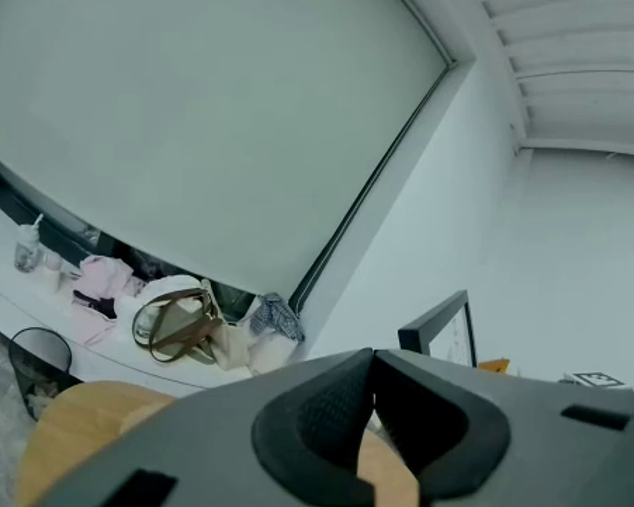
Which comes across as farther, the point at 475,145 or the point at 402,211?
the point at 475,145

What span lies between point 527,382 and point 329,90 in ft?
3.566

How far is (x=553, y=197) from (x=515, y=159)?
50.4cm

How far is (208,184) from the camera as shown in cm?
79.0

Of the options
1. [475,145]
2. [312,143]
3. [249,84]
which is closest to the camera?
[249,84]

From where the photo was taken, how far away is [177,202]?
769mm

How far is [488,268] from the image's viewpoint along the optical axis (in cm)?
122.5

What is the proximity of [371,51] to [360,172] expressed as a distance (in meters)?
0.641

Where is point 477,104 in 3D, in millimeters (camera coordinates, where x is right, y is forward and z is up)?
(913, 872, 919)

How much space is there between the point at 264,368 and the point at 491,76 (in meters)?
2.146

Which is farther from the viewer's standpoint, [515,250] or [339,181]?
[515,250]

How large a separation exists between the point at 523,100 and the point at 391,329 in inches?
81.12

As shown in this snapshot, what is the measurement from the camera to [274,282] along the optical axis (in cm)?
105.7

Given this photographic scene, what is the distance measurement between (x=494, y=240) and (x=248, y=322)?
1726mm

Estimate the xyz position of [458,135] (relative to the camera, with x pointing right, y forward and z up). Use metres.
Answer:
(0.738, 0.883, 0.654)

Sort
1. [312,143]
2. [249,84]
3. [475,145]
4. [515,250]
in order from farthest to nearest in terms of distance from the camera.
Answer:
[515,250] → [475,145] → [312,143] → [249,84]

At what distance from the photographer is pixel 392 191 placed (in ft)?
2.902

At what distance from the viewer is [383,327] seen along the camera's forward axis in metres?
1.042

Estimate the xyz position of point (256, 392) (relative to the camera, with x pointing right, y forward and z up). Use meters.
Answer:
(-0.024, 0.071, -0.051)

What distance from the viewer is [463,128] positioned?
88.2cm

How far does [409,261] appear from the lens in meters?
0.978

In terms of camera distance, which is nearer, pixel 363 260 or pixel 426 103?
pixel 363 260

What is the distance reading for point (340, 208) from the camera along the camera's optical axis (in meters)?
1.040
